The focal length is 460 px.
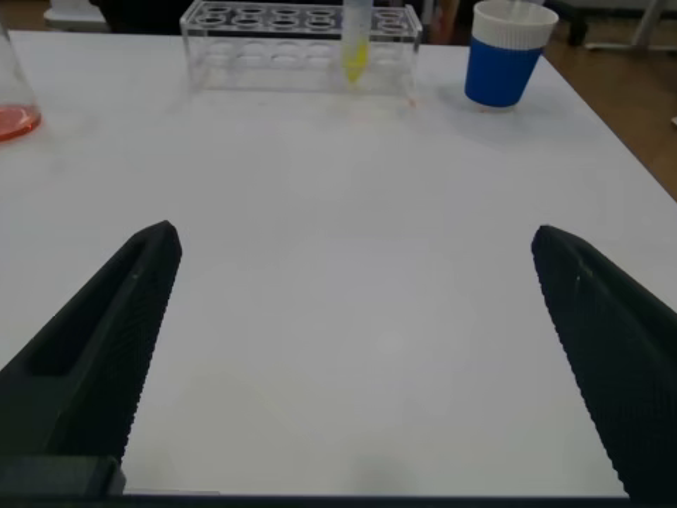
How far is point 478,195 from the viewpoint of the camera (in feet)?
1.25

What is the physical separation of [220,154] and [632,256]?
1.107ft

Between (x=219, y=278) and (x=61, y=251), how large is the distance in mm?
115

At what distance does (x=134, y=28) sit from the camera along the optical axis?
47.30 inches

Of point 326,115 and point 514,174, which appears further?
point 326,115

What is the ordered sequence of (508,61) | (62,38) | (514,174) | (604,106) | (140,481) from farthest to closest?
(604,106), (62,38), (508,61), (514,174), (140,481)

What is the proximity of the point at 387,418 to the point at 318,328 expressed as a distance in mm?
67

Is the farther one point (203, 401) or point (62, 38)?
point (62, 38)

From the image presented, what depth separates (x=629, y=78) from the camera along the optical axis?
2.44 meters

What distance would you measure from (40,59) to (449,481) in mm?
624

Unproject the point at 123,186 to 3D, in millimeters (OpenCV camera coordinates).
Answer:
(-175, -54, 366)

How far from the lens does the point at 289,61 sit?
1.805ft

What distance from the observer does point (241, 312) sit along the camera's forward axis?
0.28 metres

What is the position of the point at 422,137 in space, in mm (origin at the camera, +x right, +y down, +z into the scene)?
(80, -112, 445)

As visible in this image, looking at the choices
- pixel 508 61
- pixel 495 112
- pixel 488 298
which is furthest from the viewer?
pixel 495 112

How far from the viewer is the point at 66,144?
407 mm

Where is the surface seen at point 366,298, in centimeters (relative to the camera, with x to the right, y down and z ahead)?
(1.7, 2.8, 29.4)

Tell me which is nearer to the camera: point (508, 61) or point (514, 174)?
point (514, 174)

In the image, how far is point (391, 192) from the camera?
1.238ft

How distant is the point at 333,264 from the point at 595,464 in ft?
0.60

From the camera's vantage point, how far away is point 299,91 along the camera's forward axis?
505mm

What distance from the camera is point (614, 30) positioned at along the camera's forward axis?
3.01 m

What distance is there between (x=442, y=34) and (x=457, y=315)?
1.22 metres
